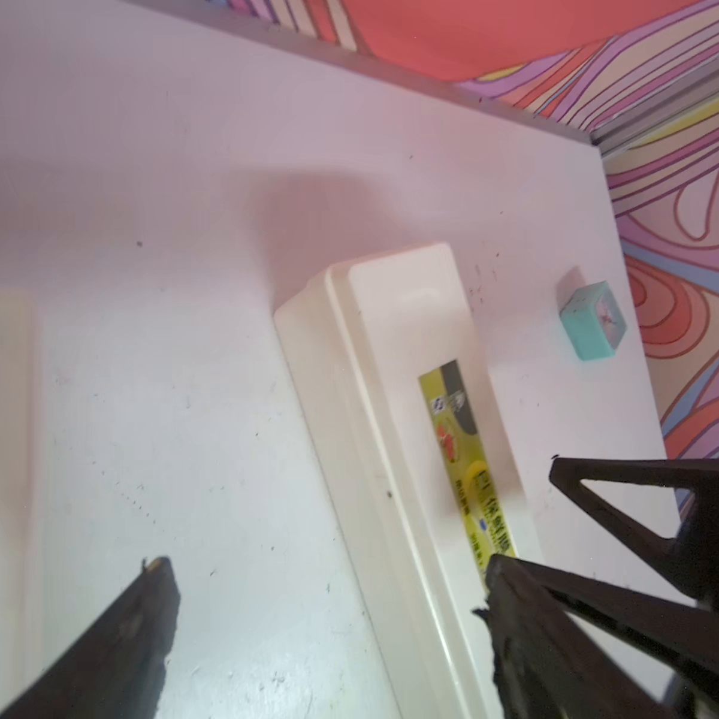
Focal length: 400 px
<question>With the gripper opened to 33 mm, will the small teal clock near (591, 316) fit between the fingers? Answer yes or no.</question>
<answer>No</answer>
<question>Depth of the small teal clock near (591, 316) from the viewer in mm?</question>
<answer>411 mm</answer>
